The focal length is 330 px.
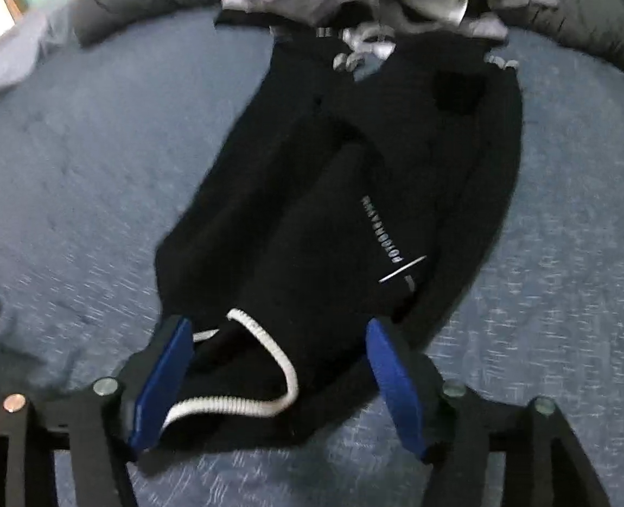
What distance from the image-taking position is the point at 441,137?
0.263m

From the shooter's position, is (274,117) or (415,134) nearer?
(415,134)

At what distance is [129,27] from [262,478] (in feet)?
3.348

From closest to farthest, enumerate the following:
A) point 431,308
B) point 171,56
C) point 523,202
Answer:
point 431,308 → point 523,202 → point 171,56

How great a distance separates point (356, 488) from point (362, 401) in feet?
0.209

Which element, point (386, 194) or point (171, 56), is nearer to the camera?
point (386, 194)

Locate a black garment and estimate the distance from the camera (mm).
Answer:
[351, 211], 228 mm

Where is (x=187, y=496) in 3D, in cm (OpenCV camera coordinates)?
(-8.5, 18.1, 18.5)

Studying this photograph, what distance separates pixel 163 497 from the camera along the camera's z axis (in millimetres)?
183

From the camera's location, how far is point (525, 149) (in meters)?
0.315

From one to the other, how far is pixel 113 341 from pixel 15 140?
22.28 inches

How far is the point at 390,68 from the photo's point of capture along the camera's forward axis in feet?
0.954

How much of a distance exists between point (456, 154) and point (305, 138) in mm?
132

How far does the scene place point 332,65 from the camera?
401mm

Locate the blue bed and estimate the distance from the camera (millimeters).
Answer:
[64,200], 334 millimeters

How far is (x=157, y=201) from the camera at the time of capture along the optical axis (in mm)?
316

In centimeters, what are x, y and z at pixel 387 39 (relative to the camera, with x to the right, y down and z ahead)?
(12.6, -32.9, 43.7)

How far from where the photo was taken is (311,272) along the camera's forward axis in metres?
0.209

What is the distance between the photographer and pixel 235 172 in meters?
0.309
